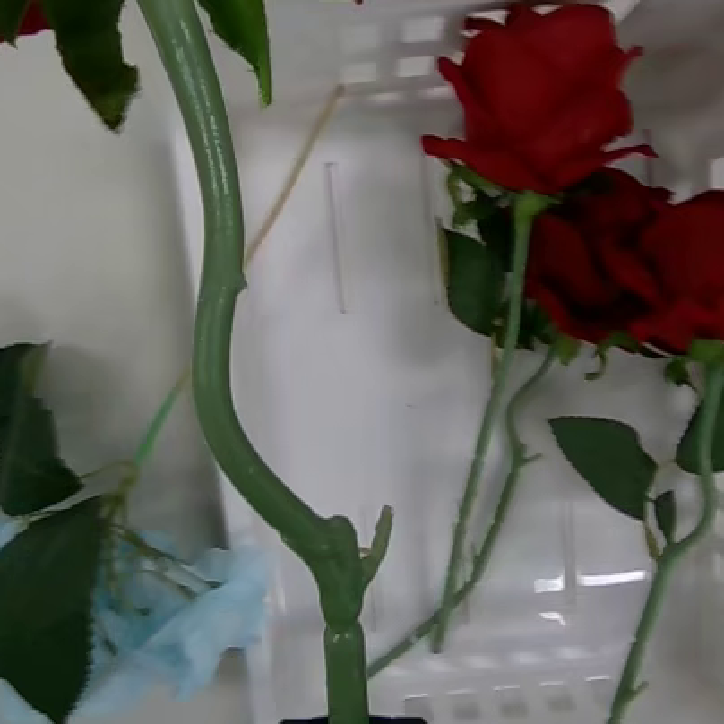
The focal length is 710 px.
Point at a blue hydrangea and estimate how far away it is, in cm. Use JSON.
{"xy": [146, 620], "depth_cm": 32.1}
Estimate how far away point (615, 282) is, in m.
0.286
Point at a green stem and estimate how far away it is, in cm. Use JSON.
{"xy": [710, 400], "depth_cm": 27.2}
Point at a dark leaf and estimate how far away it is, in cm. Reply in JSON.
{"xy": [29, 468], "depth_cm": 32.8}
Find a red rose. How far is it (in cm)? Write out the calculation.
Pixel: (531, 103)
Opposite edges: (531, 7), (538, 190)
Size in the image = √((538 - 531)² + (190 - 7)²) = 183 px
Physical size ≈ 6.4 cm
Distance from the camera = focal length × physical size / size in the image = 710 × 6.4 / 183 = 24.8 cm
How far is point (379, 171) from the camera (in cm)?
34.5
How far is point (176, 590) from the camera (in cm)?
32.6
